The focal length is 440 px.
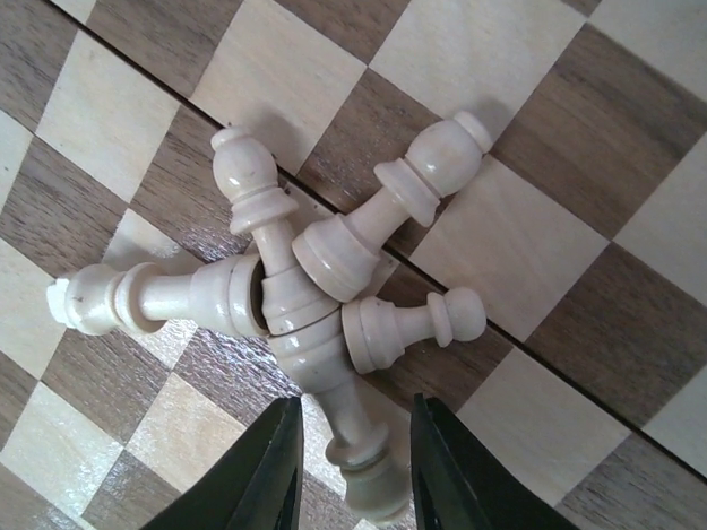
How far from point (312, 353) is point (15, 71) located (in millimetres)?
101

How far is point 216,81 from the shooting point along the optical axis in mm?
98

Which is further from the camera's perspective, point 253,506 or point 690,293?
point 690,293

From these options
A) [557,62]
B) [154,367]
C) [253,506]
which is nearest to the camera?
[253,506]

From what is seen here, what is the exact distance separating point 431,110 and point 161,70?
0.06 meters

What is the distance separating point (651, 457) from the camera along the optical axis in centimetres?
9.5

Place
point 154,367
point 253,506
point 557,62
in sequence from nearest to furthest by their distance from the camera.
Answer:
1. point 253,506
2. point 557,62
3. point 154,367

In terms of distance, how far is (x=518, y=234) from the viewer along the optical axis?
0.09 m

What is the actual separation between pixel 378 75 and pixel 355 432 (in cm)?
7.6

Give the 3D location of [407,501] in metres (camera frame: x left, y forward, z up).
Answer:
(-0.012, 0.101, -0.054)

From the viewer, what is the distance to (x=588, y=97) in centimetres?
8.6

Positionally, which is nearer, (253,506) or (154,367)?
(253,506)

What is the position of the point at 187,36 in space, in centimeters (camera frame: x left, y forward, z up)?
(3.7, 9.7, 5.1)

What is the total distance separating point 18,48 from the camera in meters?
0.10

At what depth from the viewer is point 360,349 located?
0.09 metres

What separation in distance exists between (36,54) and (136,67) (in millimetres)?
27

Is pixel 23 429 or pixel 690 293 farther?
pixel 23 429

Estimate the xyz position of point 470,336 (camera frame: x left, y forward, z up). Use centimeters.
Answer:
(-2.4, 9.1, -1.5)

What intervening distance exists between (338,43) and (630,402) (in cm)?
9.8

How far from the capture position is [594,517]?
0.326 feet

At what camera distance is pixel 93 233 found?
0.11 m

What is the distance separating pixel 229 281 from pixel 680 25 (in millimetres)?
98

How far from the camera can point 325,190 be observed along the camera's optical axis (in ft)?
0.32
